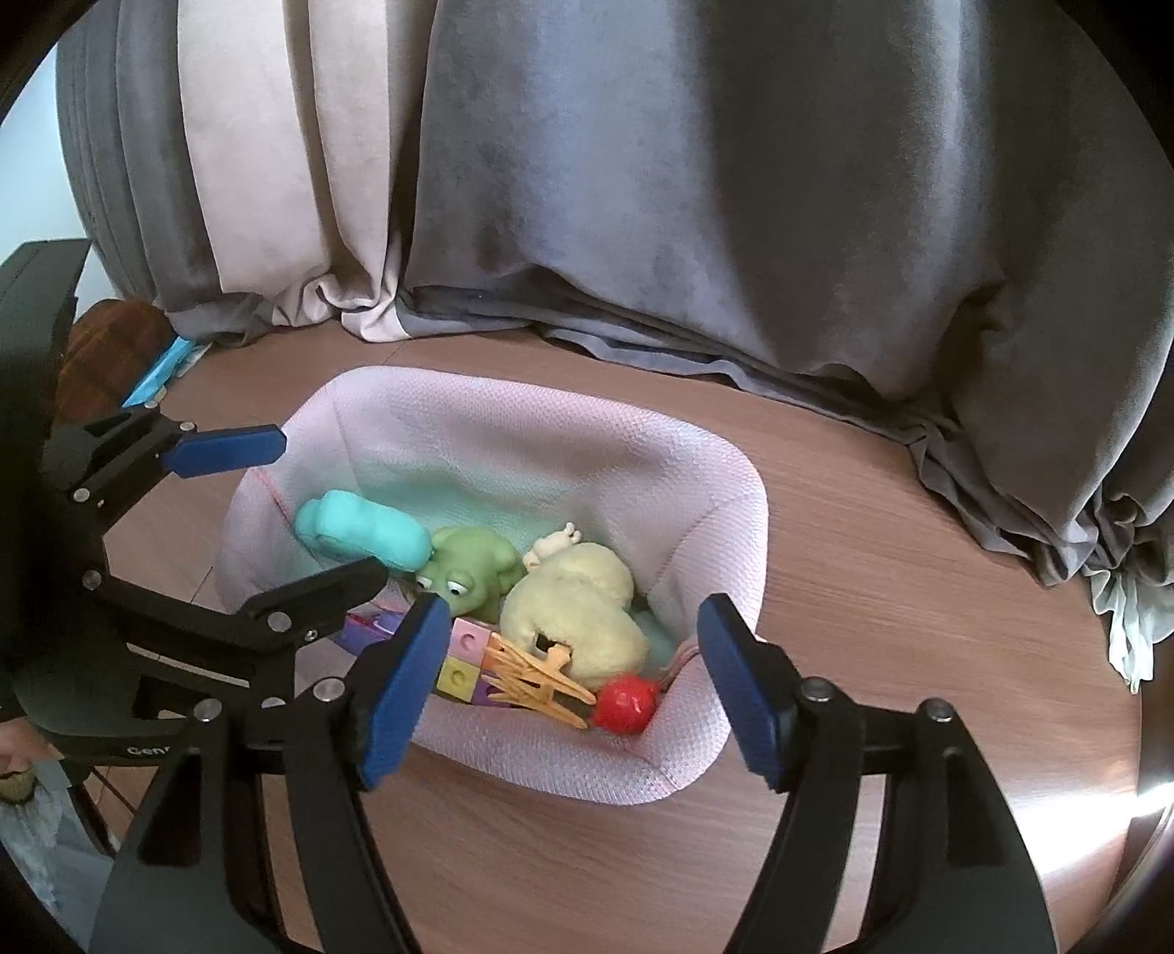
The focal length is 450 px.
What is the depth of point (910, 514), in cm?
29.0
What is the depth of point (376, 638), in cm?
19.3
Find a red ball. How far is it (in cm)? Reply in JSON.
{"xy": [624, 704], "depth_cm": 13.9}
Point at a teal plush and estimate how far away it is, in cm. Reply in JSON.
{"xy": [359, 532], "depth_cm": 18.0}
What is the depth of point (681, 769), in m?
0.12
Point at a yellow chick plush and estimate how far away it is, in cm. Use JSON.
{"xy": [580, 616], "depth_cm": 16.3}
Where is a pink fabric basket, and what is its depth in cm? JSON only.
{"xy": [528, 411], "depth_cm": 20.0}
